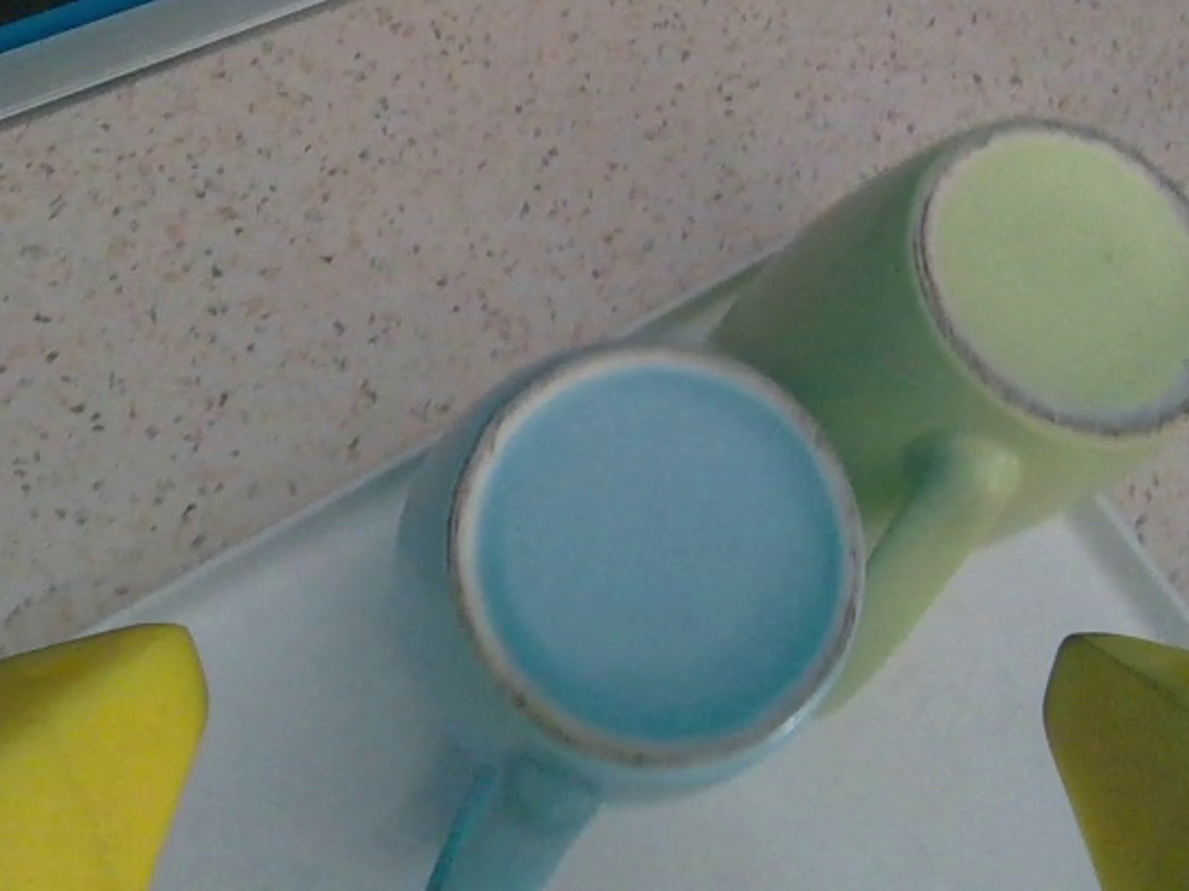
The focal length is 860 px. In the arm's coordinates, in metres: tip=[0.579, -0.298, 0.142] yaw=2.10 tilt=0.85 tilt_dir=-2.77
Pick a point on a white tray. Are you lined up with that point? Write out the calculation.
White tray: pixel (325, 786)
Going straight down, the gripper lands at: (600, 678)
Error right in the image ≈ -0.047 m
Error up in the image ≈ -0.022 m
Image right, in the arm's axes = (cos(yaw), sin(yaw)) = (cos(2.10), sin(2.10)) = (-0.505, 0.863)
Image up, in the arm's axes = (-sin(yaw), cos(yaw)) = (-0.863, -0.505)
Move = error right · image right + error up · image up = -0.047 · (-0.505, 0.863) + (-0.022) · (-0.863, -0.505) = (0.043, -0.029) m
New position = tip + move = (0.579, -0.298) + (0.043, -0.029) = (0.622, -0.327) m
Length of the move = √(0.043² + (-0.029)²) = 0.052 m
Lined up (within 0.02 m)? 0.052 ≥ 0.02, so no
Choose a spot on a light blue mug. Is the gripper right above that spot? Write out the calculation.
Light blue mug: pixel (632, 560)
Going straight down, the gripper lands at: (600, 678)
Error right in the image ≈ 0.004 m
Error up in the image ≈ 0.015 m
Image right, in the arm's axes = (cos(yaw), sin(yaw)) = (cos(2.10), sin(2.10)) = (-0.505, 0.863)
Image up, in the arm's axes = (-sin(yaw), cos(yaw)) = (-0.863, -0.505)
Move = error right · image right + error up · image up = 0.004 · (-0.505, 0.863) + 0.015 · (-0.863, -0.505) = (-0.015, -0.004) m
New position = tip + move = (0.579, -0.298) + (-0.015, -0.004) = (0.564, -0.302) m
Length of the move = √((-0.015)² + (-0.004)²) = 0.016 m
Lined up (within 0.02 m)? 0.016 < 0.02, so yes
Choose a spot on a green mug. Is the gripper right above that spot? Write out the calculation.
Green mug: pixel (997, 321)
Going straight down, the gripper lands at: (600, 678)
Error right in the image ≈ 0.061 m
Error up in the image ≈ 0.052 m
Image right, in the arm's axes = (cos(yaw), sin(yaw)) = (cos(2.10), sin(2.10)) = (-0.505, 0.863)
Image up, in the arm's axes = (-sin(yaw), cos(yaw)) = (-0.863, -0.505)
Move = error right · image right + error up · image up = 0.061 · (-0.505, 0.863) + 0.052 · (-0.863, -0.505) = (-0.076, 0.026) m
New position = tip + move = (0.579, -0.298) + (-0.076, 0.026) = (0.503, -0.272) m
Length of the move = √((-0.076)² + 0.026²) = 0.080 m
Lined up (within 0.02 m)? 0.080 ≥ 0.02, so no
